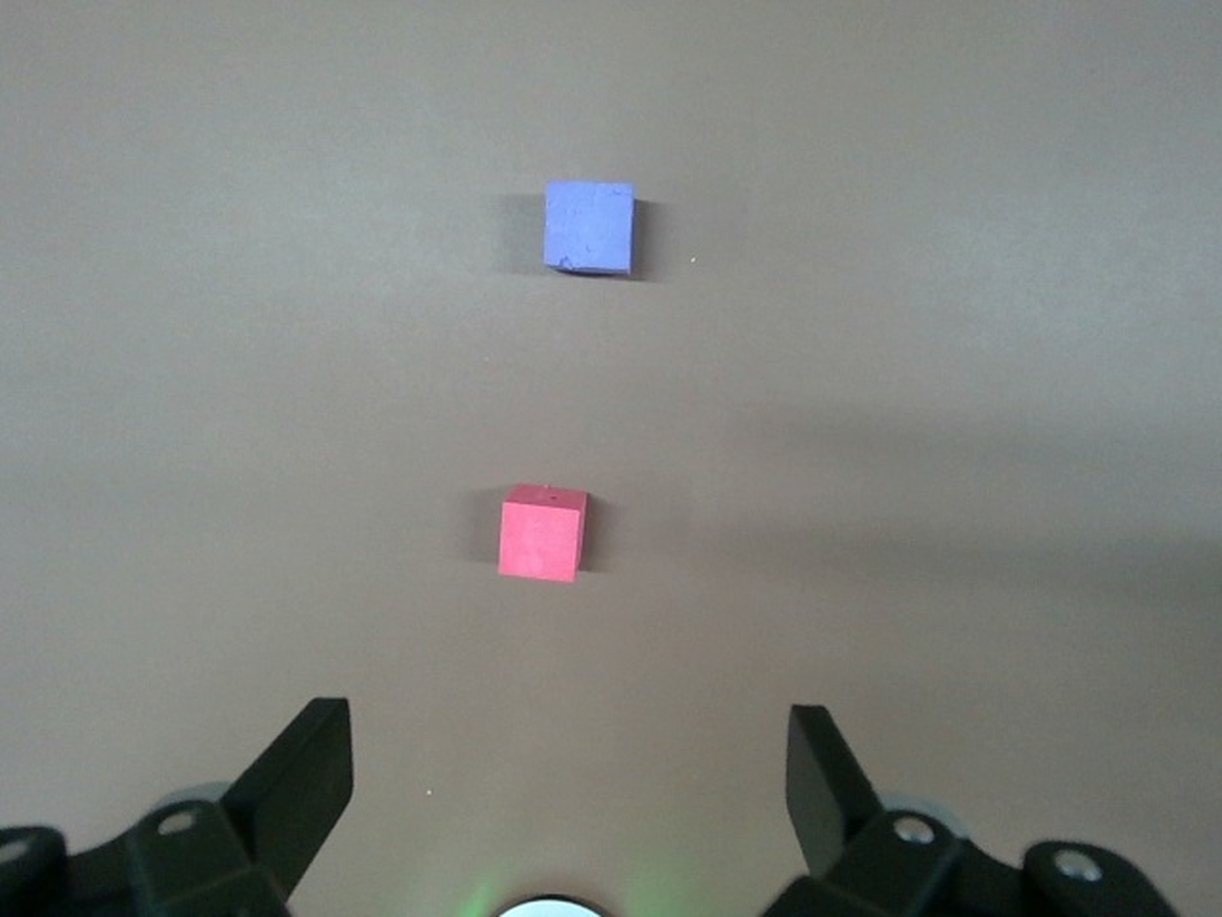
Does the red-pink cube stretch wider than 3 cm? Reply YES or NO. YES
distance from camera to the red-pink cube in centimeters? roughly 57.2 cm
